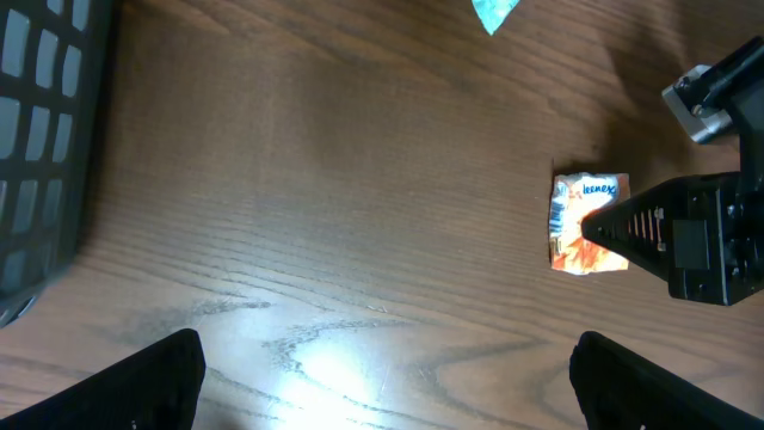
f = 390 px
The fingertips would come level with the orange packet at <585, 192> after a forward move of 8.0 inches.
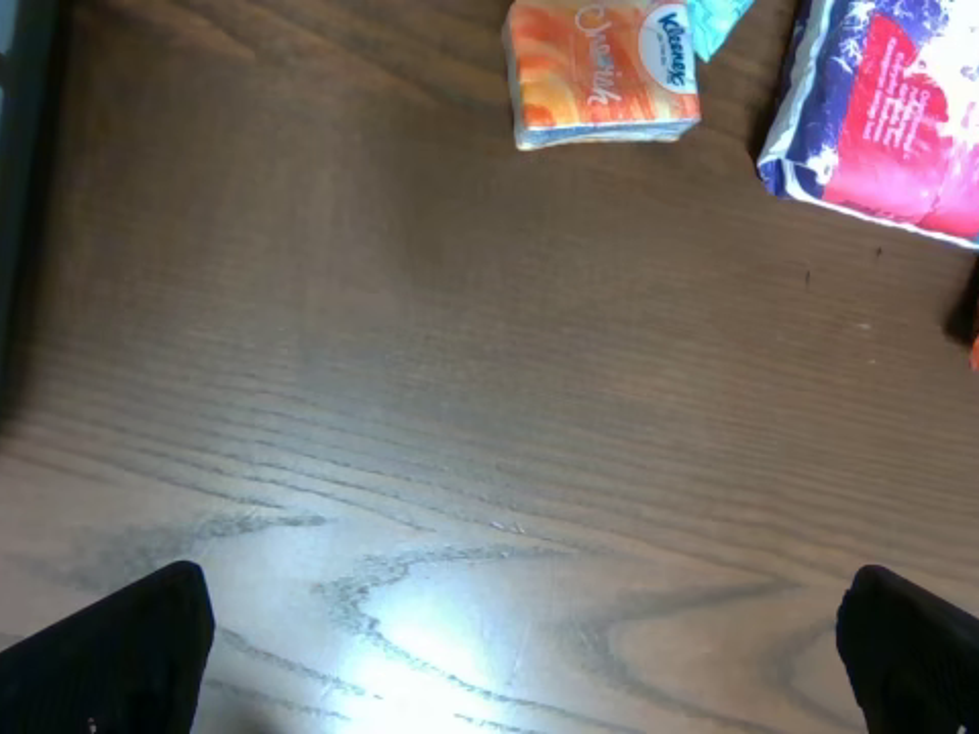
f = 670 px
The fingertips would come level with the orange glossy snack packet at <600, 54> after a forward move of 8.4 inches.
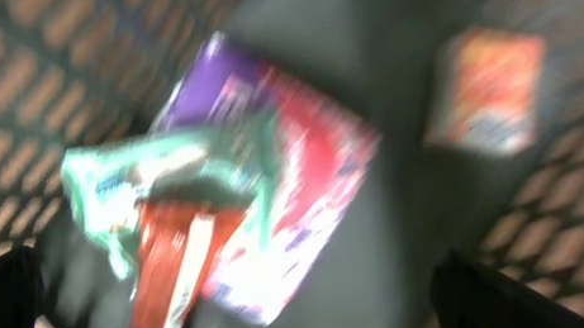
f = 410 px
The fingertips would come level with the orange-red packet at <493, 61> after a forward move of 7.3 inches.
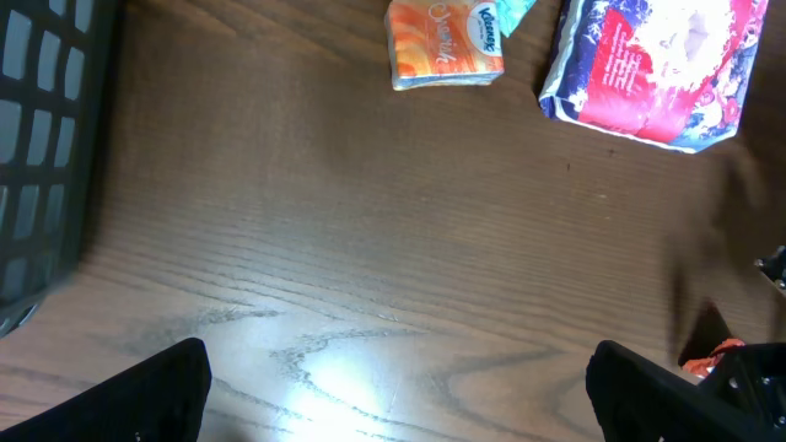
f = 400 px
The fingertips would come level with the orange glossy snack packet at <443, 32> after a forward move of 8.4 inches.
